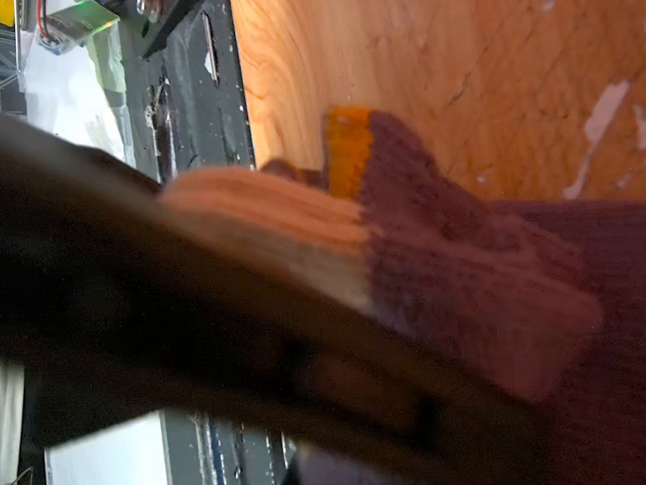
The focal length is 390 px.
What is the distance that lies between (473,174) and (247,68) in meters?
0.104

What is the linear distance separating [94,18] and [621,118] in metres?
0.260

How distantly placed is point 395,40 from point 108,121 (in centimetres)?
24.1

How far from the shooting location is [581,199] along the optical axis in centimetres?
6.9

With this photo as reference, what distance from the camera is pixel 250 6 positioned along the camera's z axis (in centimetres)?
14.6

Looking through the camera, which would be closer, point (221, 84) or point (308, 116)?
point (308, 116)

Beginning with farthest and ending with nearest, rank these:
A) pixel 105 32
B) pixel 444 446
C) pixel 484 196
pixel 105 32 > pixel 484 196 > pixel 444 446

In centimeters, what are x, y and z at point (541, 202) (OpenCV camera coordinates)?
(4.4, -0.8, 7.3)

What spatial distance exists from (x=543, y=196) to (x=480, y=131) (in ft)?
0.064

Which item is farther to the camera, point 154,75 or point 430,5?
point 154,75

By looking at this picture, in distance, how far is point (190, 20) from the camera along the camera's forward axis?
0.185 m

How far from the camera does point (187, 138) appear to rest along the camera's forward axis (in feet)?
0.641

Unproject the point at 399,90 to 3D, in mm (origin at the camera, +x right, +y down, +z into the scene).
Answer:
(20, -38, 98)

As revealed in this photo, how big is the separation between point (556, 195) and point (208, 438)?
182 millimetres

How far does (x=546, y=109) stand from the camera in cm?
7.1

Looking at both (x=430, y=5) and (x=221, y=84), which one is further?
(x=221, y=84)

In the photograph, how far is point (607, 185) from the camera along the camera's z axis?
0.213ft

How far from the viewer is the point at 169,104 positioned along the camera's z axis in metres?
0.208

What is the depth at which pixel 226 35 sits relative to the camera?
0.163 metres

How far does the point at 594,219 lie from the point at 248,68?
0.129 meters

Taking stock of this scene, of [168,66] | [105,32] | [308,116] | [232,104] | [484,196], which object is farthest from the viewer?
[105,32]

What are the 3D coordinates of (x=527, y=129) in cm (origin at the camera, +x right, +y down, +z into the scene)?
(4.2, -2.2, 7.5)

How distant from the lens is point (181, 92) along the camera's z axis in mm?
198
